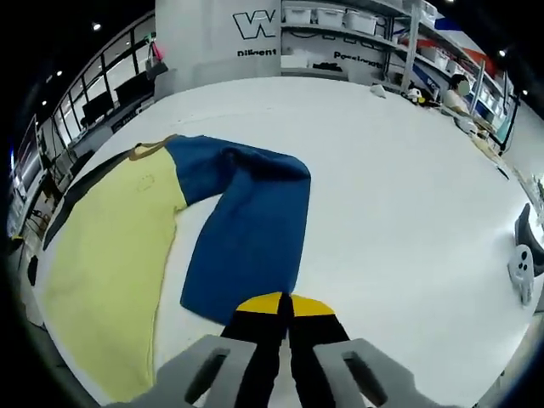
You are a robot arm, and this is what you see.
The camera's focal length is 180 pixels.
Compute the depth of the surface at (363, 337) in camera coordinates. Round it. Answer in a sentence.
I'd say 10 centimetres.

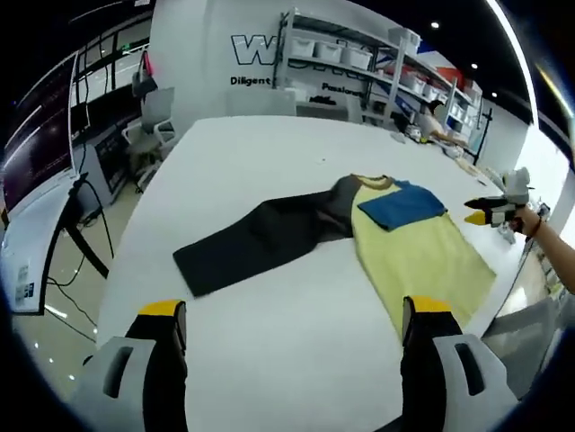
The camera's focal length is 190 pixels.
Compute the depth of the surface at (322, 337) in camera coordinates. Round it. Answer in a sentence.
I'd say 19 centimetres.

